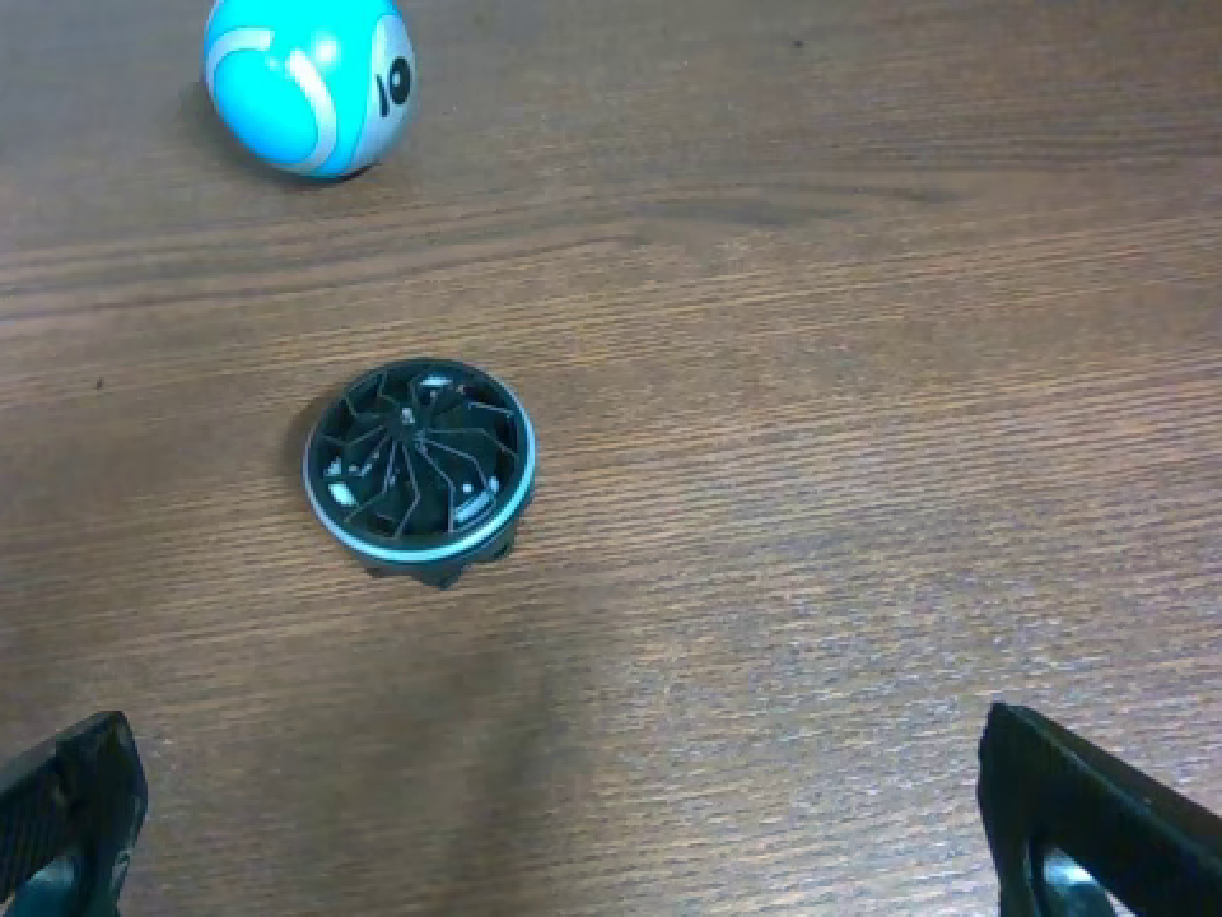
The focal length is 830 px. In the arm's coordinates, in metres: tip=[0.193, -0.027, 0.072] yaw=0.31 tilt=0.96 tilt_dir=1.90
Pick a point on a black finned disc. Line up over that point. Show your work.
Black finned disc: pixel (418, 475)
Going straight down, the gripper lands at: (546, 838)
Offset right in the image: about -0.028 m
Offset up in the image: about 0.071 m
Image right, in the arm's axes = (cos(yaw), sin(yaw)) = (cos(0.31), sin(0.31)) = (0.952, 0.305)
Image up, in the arm's axes = (-sin(yaw), cos(yaw)) = (-0.305, 0.952)
Move = offset right * image right + offset up * image up = -0.028 * (0.952, 0.305) + 0.071 * (-0.305, 0.952) = (-0.048, 0.059) m
New position = tip + move = (0.193, -0.027) + (-0.048, 0.059) = (0.145, 0.032) m
Distance to move = sqrt((-0.048)^2 + 0.059^2) = 0.076 m
Lined up to begin with (within 0.02 m)? 0.076 >= 0.02, so no
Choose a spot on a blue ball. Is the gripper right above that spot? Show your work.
Blue ball: pixel (309, 59)
Going straight down, the gripper lands at: (546, 838)
Offset right in the image: about -0.063 m
Offset up in the image: about 0.183 m
Image right, in the arm's axes = (cos(yaw), sin(yaw)) = (cos(0.31), sin(0.31)) = (0.952, 0.305)
Image up, in the arm's axes = (-sin(yaw), cos(yaw)) = (-0.305, 0.952)
Move = offset right * image right + offset up * image up = -0.063 * (0.952, 0.305) + 0.183 * (-0.305, 0.952) = (-0.116, 0.155) m
New position = tip + move = (0.193, -0.027) + (-0.116, 0.155) = (0.077, 0.128) m
Distance to move = sqrt((-0.116)^2 + 0.155^2) = 0.194 m
Lined up (within 0.02 m)? 0.194 >= 0.02, so no
